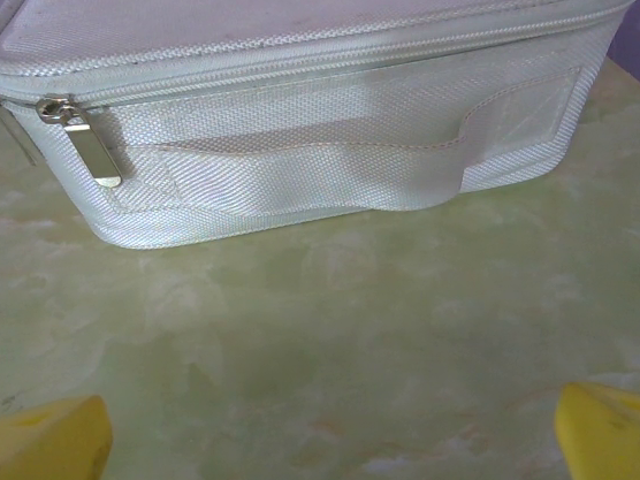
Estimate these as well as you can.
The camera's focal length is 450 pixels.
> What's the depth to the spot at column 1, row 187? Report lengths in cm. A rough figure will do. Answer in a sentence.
The spot at column 1, row 187 sits about 25 centimetres away.
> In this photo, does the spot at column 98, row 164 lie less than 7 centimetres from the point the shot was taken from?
no
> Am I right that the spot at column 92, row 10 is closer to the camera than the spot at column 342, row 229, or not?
yes
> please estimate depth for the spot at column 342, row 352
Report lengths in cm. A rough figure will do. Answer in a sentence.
I'd estimate 17 centimetres.
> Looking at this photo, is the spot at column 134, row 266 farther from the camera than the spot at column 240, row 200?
yes
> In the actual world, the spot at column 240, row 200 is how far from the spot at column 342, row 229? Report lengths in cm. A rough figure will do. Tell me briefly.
Close to 6 centimetres.
